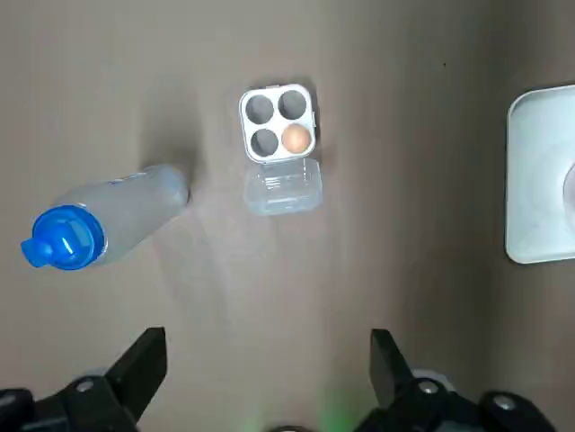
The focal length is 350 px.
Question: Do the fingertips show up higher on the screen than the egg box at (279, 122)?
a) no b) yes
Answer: a

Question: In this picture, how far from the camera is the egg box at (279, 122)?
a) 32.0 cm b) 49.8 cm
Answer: b

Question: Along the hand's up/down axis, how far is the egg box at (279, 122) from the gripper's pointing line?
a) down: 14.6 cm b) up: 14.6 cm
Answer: b

